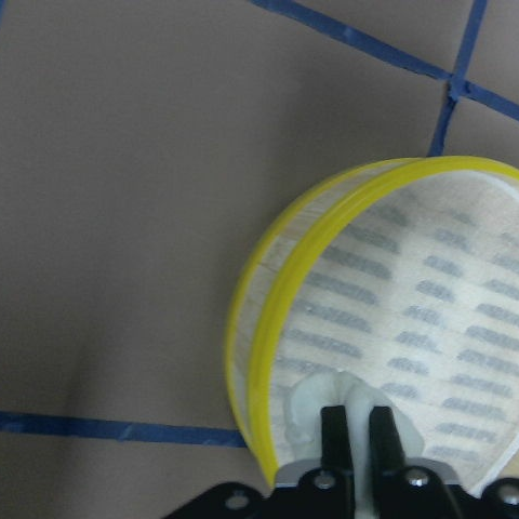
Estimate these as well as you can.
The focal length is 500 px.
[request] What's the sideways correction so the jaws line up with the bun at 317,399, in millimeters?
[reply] 12 millimeters to the left.
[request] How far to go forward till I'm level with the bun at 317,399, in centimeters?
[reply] 0.9 centimeters.
